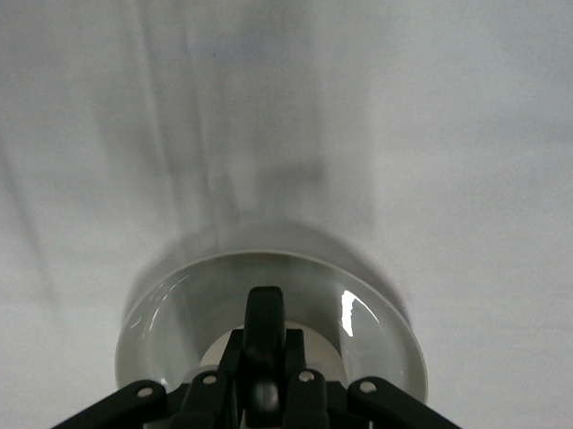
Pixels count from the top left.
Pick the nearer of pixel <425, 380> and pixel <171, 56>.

Should be pixel <171, 56>.

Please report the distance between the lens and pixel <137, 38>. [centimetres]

I'd estimate 17.4 cm.

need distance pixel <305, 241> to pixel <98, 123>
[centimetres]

approx 12.4 cm

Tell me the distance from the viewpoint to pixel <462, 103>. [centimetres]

About 16.9 cm from the camera.

